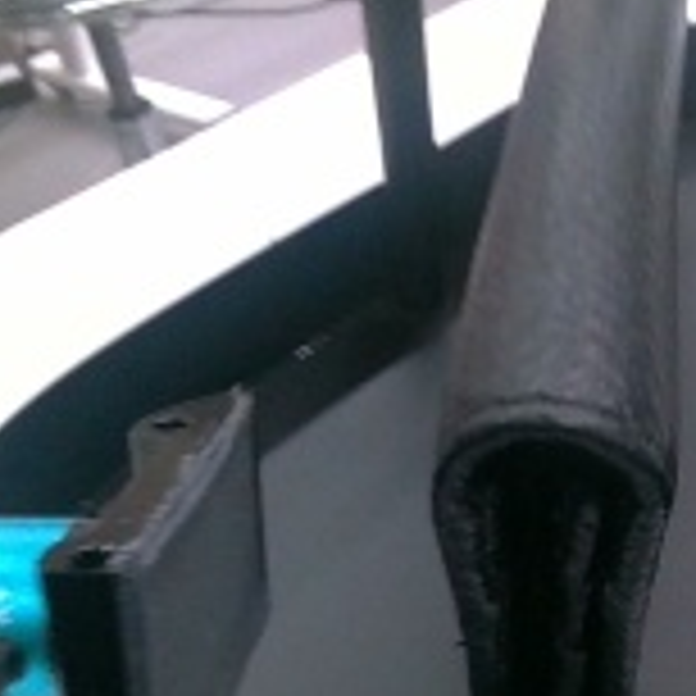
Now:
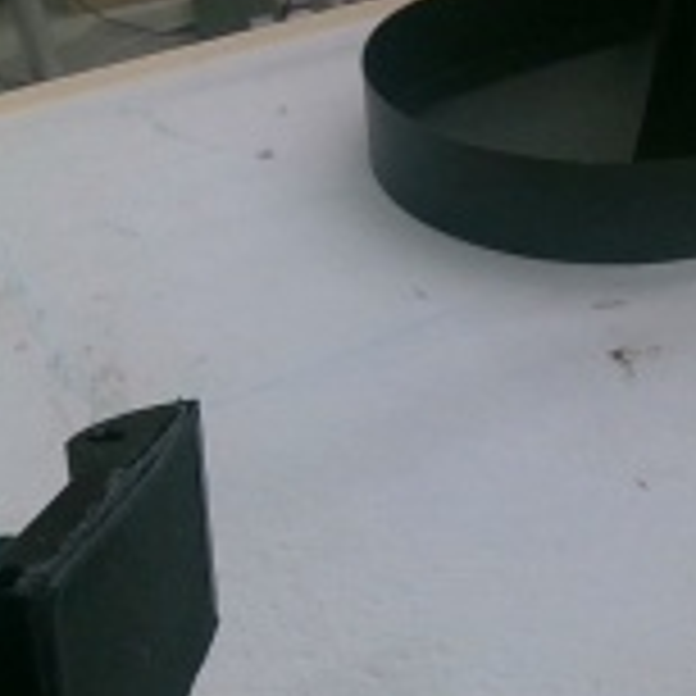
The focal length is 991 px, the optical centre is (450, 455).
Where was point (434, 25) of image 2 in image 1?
[39, 455]
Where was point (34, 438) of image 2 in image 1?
out of view
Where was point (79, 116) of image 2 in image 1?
out of view
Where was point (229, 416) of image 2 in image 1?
out of view
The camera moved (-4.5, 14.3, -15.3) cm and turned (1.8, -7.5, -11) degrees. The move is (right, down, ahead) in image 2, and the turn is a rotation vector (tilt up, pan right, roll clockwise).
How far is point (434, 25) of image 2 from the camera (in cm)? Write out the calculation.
Same point in image 1: (39, 455)
Lens distortion: small
Corrected for the turn = (39, 455) rotated by (-1.8, 7.5, 11) degrees = (188, 422)
Shift in y = 422 - 25 = 397 px
Pixels from centre = 422 - 455 = -33 px
Depth = (focal length * move down - pixels from centre * move ahead) / shift = (991 * 14.3 - (-33) * (-15.3)) / 397 = (14171.3 - 504.9) / 397 = 13666.4 / 397 = 34.4 cm
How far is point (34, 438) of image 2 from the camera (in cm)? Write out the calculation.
Same point in image 1: out of view, so can't triangulate
Estimated depth ~ 22.8 cm
